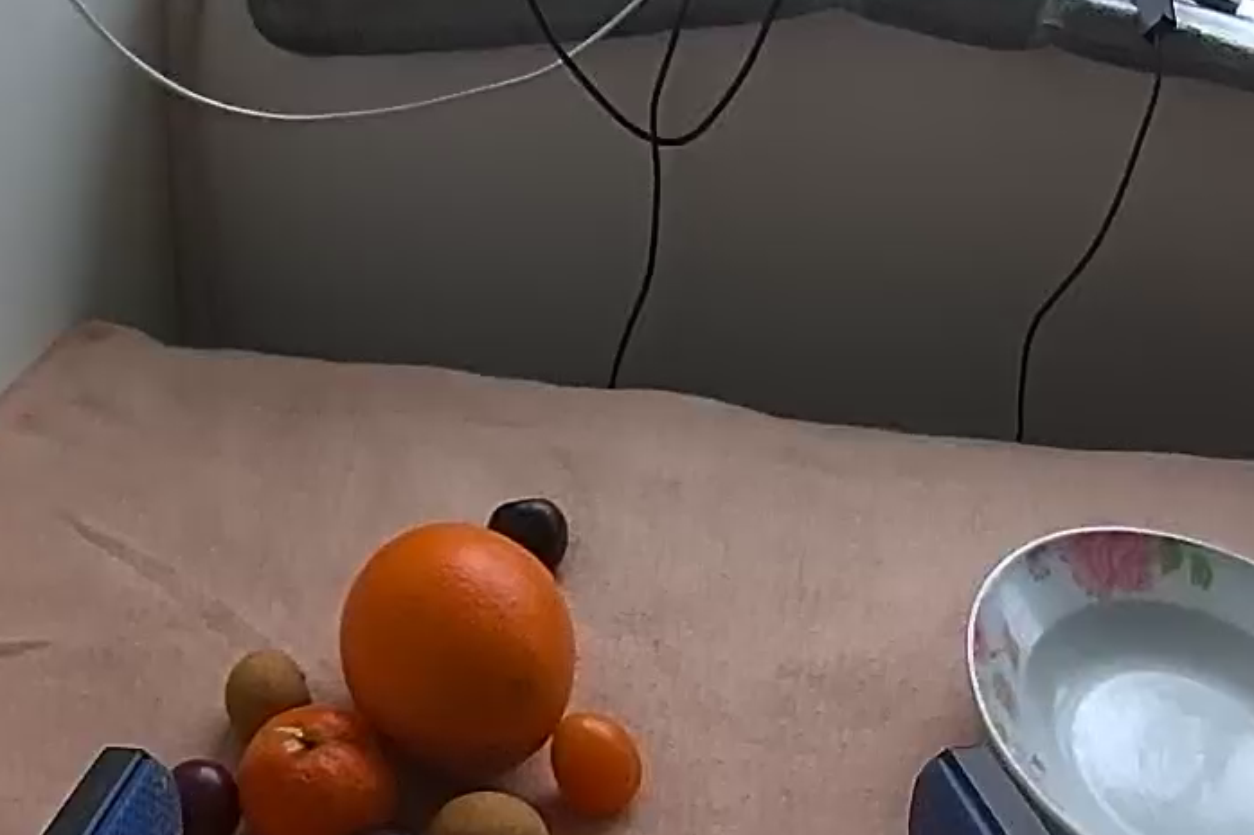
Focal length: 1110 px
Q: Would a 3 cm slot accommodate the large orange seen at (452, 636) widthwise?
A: nope
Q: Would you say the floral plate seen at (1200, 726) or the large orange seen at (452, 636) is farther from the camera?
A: the floral plate
